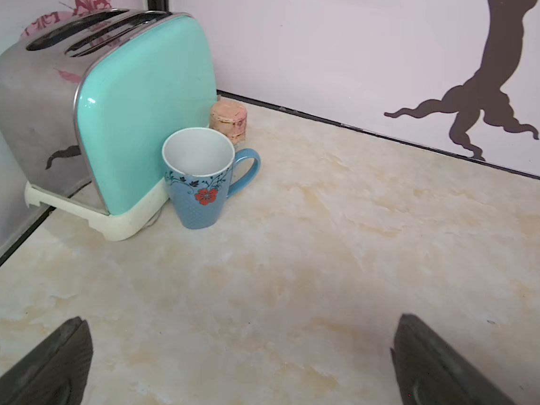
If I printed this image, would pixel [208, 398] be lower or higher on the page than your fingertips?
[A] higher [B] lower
[B] lower
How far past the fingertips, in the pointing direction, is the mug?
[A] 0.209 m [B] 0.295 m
[B] 0.295 m
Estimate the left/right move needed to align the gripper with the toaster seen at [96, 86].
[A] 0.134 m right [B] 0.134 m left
[B] 0.134 m left
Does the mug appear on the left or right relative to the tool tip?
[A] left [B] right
[A] left
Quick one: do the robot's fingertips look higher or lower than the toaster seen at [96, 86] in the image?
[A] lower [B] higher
[A] lower
